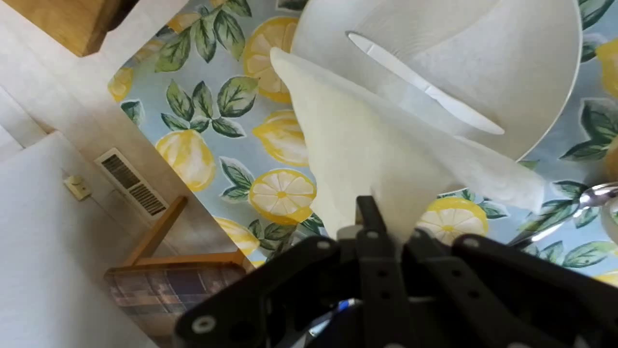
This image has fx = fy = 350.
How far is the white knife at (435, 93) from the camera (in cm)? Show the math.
Actual size ≈ 15.7 cm
Edges: (347, 34), (495, 134)
Size in pixels = √((495 − 347)² + (134 − 34)²) = 179 px
Distance = focal length × actual size ÷ size in pixels = 350 × 15.7 ÷ 179 = 30.7 cm
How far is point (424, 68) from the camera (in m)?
0.30
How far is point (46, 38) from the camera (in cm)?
115.3
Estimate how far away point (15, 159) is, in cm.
114.5
